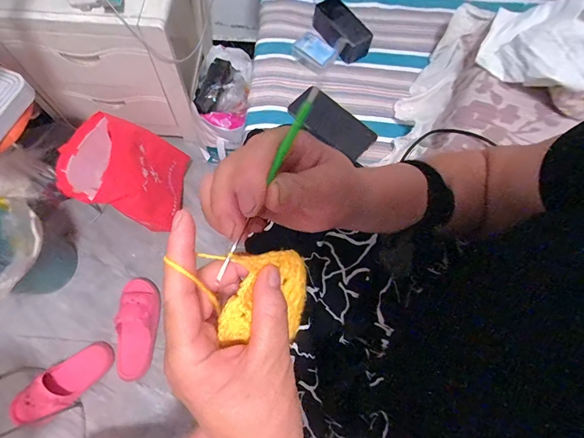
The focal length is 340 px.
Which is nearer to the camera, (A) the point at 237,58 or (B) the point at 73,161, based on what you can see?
(B) the point at 73,161

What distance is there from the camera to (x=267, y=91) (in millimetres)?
672

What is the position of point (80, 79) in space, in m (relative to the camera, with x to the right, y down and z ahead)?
(-0.623, -0.411, 0.943)

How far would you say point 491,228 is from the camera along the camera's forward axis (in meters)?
0.390

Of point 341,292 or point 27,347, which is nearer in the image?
point 341,292

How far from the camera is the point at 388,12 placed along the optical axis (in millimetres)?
771

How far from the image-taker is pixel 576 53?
529 millimetres

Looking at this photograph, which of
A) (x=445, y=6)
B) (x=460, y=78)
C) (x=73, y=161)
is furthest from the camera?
(x=73, y=161)

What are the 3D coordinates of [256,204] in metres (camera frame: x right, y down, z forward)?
(-0.018, -0.007, 0.166)

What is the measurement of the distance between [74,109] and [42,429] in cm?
93.8

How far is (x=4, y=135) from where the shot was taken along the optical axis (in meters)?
0.711

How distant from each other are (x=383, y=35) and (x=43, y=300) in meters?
1.182

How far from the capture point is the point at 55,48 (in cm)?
84.5

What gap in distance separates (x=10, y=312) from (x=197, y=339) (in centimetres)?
116.0

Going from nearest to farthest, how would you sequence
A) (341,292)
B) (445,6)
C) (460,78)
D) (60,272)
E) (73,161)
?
1. (341,292)
2. (460,78)
3. (445,6)
4. (73,161)
5. (60,272)

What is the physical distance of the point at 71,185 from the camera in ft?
2.883

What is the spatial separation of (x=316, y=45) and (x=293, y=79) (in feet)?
0.276

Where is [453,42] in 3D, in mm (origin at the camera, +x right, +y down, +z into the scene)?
(311, -346, 694)

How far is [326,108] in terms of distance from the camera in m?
0.652

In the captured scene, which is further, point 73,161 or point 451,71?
point 73,161

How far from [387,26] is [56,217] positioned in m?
1.092

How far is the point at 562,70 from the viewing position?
53.0 centimetres

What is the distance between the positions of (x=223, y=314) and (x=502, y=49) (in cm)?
65.2
